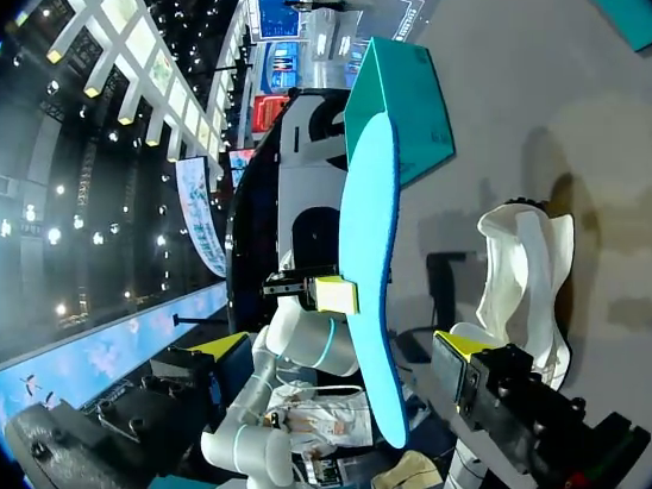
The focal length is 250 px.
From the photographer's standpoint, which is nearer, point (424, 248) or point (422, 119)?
point (422, 119)

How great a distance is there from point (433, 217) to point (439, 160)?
134 mm

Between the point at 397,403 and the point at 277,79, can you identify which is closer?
the point at 397,403

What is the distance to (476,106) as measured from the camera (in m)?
0.335

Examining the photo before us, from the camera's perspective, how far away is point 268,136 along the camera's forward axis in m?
2.698

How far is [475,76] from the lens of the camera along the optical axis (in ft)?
1.033

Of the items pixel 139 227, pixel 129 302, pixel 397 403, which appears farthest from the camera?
pixel 139 227

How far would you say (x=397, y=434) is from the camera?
0.142m

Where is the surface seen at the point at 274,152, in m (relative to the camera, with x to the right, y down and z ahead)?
(-0.602, -1.047, 2.726)

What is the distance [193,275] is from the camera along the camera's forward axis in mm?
6548

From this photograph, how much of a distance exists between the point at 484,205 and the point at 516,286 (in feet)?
0.666

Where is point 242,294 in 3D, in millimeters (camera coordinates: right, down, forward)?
(-972, 570, 2766)

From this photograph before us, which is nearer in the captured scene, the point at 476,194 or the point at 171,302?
the point at 476,194

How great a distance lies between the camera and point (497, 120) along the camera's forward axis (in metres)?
0.293

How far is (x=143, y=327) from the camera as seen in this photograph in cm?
478.8

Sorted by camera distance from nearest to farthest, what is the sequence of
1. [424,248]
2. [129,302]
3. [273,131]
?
1. [424,248]
2. [273,131]
3. [129,302]

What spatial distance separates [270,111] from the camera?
6428mm

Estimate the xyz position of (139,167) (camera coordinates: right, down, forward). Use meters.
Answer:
(-4.920, -2.019, 5.079)

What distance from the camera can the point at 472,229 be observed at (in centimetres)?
39.7

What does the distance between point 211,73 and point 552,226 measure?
363.62 inches

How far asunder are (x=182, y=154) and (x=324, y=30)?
17.251 ft

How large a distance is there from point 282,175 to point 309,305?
101.13 inches

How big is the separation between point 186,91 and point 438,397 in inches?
348.89
